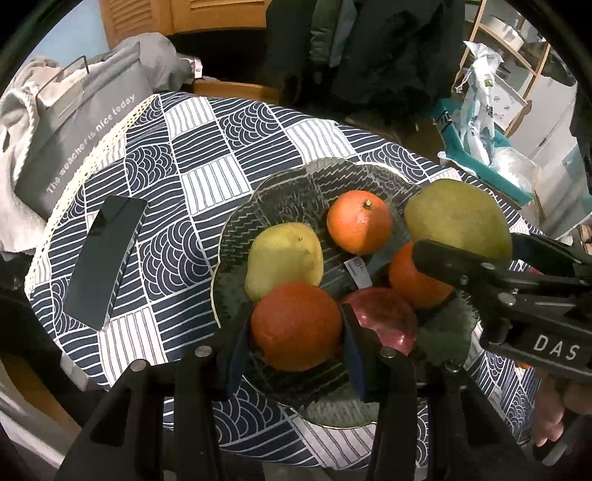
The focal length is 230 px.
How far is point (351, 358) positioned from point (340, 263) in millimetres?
144

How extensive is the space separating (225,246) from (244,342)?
0.330ft

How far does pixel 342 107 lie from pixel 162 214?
673mm

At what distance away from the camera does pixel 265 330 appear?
93 millimetres

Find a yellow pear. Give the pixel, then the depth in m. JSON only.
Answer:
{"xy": [283, 259], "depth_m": 0.160}

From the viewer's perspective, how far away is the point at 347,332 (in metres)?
0.093

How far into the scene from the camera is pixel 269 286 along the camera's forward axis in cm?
15.8

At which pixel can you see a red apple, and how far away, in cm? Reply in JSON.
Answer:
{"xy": [384, 322], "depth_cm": 14.2}

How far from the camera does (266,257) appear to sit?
0.533ft

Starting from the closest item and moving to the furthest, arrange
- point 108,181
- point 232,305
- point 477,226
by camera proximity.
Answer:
point 477,226 < point 232,305 < point 108,181

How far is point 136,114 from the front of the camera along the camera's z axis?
0.258 metres

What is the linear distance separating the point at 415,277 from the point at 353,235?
6.5 cm

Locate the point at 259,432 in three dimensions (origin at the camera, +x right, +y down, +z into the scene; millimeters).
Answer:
(-29, 148, 138)

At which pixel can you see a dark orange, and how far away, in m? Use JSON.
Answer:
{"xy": [295, 325], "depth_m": 0.092}

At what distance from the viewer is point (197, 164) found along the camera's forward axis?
25.2cm

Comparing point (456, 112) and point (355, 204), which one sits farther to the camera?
point (456, 112)

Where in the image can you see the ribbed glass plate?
(281, 185)

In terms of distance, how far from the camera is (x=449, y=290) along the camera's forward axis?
6.42 inches

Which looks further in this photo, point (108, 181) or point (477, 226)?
point (108, 181)

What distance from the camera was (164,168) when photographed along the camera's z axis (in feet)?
0.802

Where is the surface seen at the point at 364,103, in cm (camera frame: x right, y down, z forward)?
(16.4, -34.3, 43.5)
